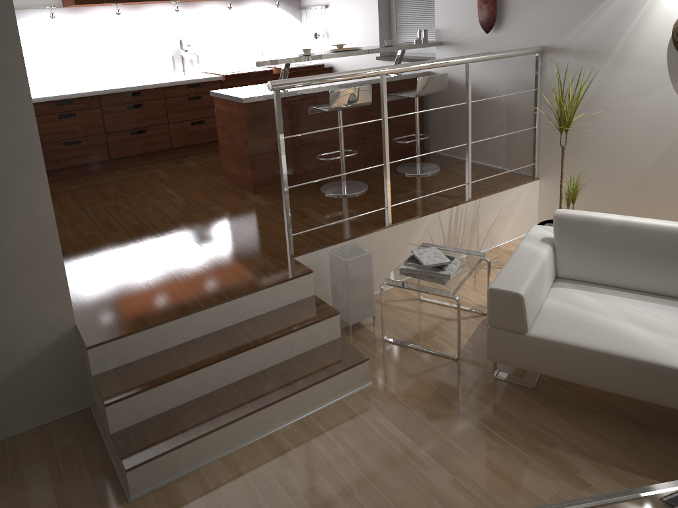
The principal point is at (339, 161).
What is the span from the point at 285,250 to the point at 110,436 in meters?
1.40

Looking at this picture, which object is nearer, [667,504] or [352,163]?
[667,504]

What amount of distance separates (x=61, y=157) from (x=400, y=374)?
3928 mm

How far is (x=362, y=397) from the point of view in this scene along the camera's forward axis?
2.87 m

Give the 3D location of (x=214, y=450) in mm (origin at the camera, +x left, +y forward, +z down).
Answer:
(539, 2515, 1257)

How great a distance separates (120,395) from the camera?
251cm

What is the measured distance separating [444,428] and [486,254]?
195 centimetres

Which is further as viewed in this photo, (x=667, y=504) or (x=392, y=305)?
(x=392, y=305)

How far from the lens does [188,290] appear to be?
312 cm

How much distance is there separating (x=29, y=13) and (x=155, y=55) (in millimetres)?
1258

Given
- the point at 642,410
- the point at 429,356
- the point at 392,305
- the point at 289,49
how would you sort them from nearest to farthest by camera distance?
the point at 642,410
the point at 429,356
the point at 392,305
the point at 289,49

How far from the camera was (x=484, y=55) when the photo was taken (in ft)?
13.4

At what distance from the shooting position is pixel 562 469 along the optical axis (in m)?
2.36

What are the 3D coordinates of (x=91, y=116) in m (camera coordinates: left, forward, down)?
(2.35, 5.48, -0.43)

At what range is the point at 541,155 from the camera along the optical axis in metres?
4.62

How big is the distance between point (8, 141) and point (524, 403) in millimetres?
2636

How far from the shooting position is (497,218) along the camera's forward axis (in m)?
4.47

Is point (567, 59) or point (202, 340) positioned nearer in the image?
point (202, 340)

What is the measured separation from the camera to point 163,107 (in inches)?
231

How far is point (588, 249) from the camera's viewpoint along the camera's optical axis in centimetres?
303

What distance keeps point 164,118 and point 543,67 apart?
3.64 m

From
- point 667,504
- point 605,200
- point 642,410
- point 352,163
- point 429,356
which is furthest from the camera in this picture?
point 352,163

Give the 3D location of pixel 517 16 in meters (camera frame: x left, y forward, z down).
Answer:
(-1.40, 4.55, -1.14)
